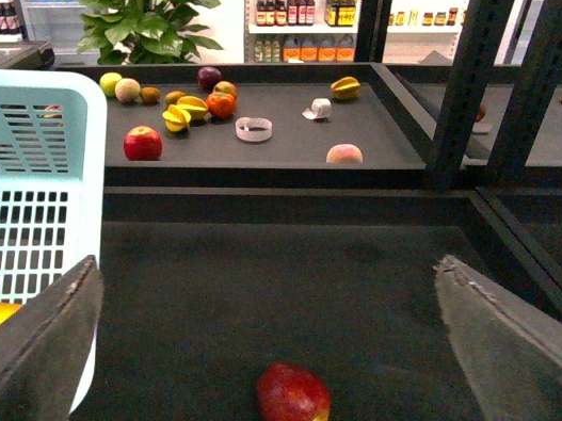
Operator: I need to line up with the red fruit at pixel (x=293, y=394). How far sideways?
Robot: right 69 millimeters
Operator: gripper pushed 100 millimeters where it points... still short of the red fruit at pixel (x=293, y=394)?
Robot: yes
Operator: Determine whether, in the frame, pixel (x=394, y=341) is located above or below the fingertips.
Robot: below
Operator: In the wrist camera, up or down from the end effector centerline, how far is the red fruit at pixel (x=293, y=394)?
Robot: down 384 millimeters
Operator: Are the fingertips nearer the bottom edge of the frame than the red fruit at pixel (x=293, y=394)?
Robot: no
